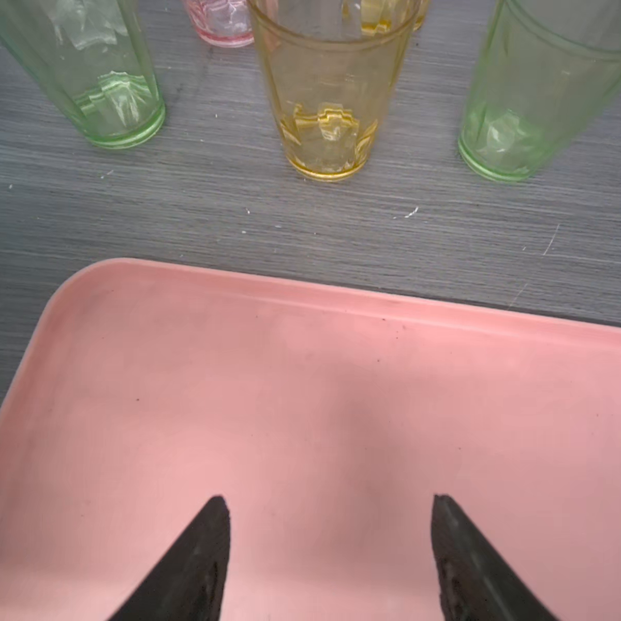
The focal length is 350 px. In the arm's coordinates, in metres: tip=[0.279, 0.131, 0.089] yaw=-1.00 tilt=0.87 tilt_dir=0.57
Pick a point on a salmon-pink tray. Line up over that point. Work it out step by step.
Salmon-pink tray: at (325, 404)
Going straight down, the gripper lands at: (332, 493)
Error right in the picture ≈ -0.004 m
Error up in the picture ≈ 0.038 m
Picture right, in the arm's axes = (cos(yaw), sin(yaw)) = (cos(-1.00), sin(-1.00)) = (0.540, -0.841)
Picture up, in the arm's axes = (-sin(yaw), cos(yaw)) = (0.841, 0.540)
Move = error right × picture right + error up × picture up = -0.004 × (0.540, -0.841) + 0.038 × (0.841, 0.540) = (0.030, 0.024) m
Target = tip + move = (0.279, 0.131) + (0.030, 0.024) = (0.309, 0.155) m
Length of the move = √(0.030² + 0.024²) = 0.038 m
Lined up already (within 0.02 m)? 0.038 ≥ 0.02, so no
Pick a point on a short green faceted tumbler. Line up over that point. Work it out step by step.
Short green faceted tumbler: at (563, 53)
Going straight down, the gripper lands at: (332, 493)
Error right in the picture ≈ 0.107 m
Error up in the picture ≈ 0.172 m
Picture right, in the arm's axes = (cos(yaw), sin(yaw)) = (cos(-1.00), sin(-1.00)) = (0.540, -0.841)
Picture up, in the arm's axes = (-sin(yaw), cos(yaw)) = (0.841, 0.540)
Move = error right × picture right + error up × picture up = 0.107 × (0.540, -0.841) + 0.172 × (0.841, 0.540) = (0.202, 0.003) m
Target = tip + move = (0.279, 0.131) + (0.202, 0.003) = (0.481, 0.134) m
Length of the move = √(0.202² + 0.003²) = 0.202 m
Lined up already (within 0.02 m)? 0.202 ≥ 0.02, so no
